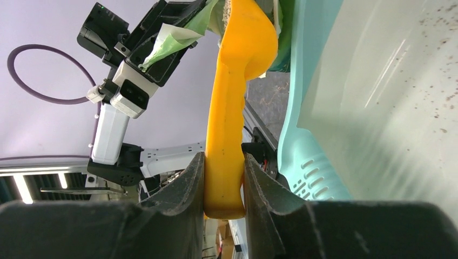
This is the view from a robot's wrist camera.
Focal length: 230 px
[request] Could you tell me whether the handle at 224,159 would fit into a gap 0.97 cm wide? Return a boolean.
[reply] false
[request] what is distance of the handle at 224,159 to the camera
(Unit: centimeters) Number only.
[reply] 13
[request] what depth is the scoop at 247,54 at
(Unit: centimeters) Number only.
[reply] 16
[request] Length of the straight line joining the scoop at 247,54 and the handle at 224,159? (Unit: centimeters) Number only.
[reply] 8
